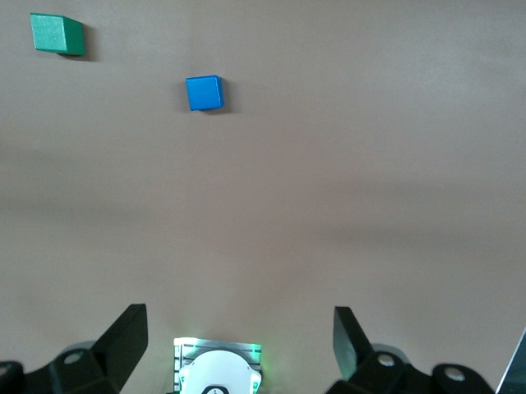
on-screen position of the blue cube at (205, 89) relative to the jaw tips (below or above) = Above.
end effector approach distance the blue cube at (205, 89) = 0.357 m.
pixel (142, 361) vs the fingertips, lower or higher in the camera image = Lower.
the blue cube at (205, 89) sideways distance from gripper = Left 0.078 m.
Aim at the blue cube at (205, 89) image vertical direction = Up.
